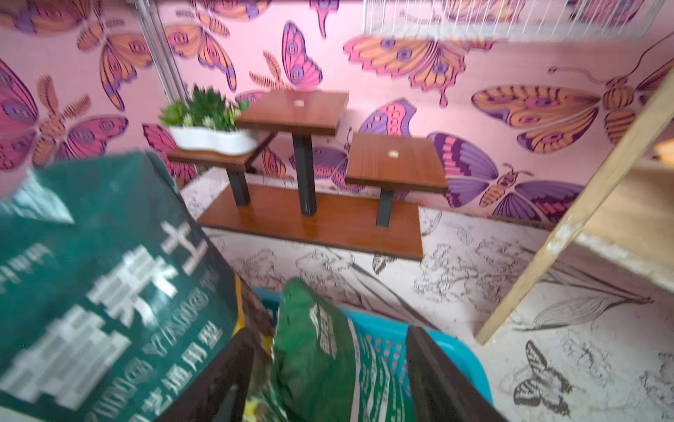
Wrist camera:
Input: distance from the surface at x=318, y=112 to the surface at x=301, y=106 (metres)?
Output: 0.036 m
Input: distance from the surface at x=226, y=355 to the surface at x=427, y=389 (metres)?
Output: 0.069 m
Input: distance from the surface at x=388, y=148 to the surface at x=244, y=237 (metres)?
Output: 0.322 m
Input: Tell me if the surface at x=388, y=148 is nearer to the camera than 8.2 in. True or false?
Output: false
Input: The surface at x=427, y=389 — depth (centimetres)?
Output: 8.2 cm
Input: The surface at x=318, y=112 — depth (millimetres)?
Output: 354 mm
